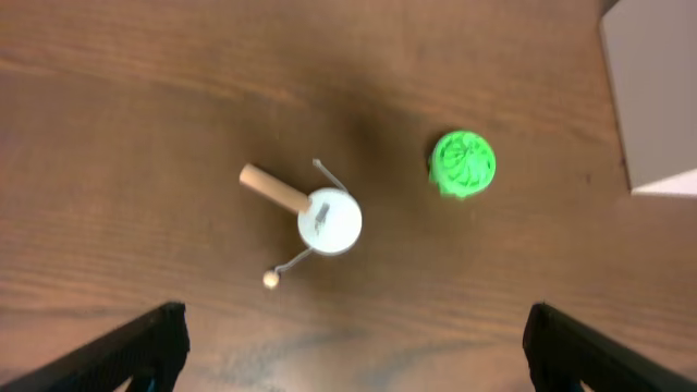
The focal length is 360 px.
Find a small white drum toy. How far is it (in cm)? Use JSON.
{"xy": [328, 210], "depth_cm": 27.8}
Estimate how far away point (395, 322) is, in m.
0.271
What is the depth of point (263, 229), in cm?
28.1
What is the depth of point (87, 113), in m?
0.294
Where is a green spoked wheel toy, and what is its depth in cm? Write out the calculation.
Pixel: (463, 159)
Endpoints: (462, 131), (462, 198)
Apparent size = 198 - 131 = 67 px
Physical size ~ 5.5 cm
Depth = focal length * physical size / apparent size = 360 * 5.5 / 67 = 29.6 cm
